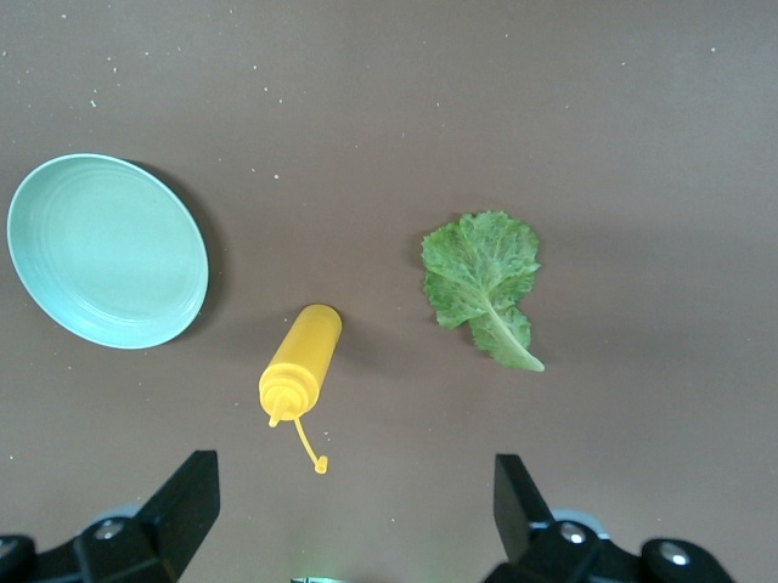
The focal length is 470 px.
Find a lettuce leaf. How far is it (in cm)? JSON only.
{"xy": [481, 266], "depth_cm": 44.7}
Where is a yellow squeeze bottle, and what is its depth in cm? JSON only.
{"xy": [293, 377], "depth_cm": 36.1}
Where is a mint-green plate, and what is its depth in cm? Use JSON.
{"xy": [110, 255], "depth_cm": 48.0}
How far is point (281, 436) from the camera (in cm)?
55.4
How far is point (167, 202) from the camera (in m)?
0.452
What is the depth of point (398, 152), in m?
0.434
